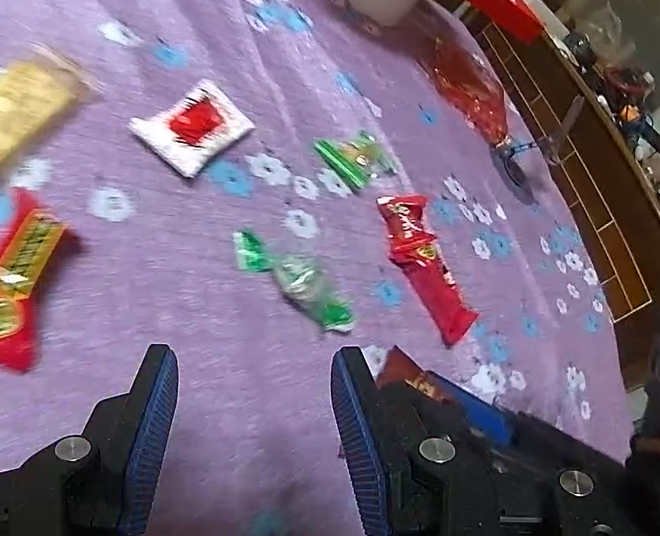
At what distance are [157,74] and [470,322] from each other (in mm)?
239

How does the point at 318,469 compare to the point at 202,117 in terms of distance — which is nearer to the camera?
the point at 318,469

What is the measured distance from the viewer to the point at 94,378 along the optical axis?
5.96 inches

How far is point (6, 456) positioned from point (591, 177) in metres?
1.192

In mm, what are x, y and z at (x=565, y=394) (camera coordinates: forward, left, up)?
(363, -201, -106)

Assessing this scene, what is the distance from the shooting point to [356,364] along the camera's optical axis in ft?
0.360

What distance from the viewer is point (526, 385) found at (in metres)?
0.328

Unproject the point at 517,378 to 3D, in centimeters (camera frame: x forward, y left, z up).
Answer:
(32.4, -13.7, -8.0)

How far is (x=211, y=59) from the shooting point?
27.8 centimetres

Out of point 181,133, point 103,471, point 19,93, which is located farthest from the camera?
point 181,133

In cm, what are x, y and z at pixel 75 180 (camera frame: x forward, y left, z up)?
(18.2, 10.8, 3.7)

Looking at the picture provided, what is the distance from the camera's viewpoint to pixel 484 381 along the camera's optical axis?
29.7 centimetres

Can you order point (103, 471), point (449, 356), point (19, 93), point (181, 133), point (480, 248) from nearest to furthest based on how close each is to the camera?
point (103, 471) → point (19, 93) → point (181, 133) → point (449, 356) → point (480, 248)

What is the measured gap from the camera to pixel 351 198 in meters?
0.298

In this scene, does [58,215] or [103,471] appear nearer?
[103,471]

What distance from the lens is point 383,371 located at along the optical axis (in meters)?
0.241

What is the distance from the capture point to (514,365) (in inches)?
12.97

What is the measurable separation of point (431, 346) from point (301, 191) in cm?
11.8

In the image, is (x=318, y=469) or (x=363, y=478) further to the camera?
(x=318, y=469)

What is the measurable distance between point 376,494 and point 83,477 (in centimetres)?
5.0

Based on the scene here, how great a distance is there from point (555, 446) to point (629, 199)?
964 millimetres

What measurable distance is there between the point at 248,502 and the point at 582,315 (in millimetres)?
427

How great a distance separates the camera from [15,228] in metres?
0.140
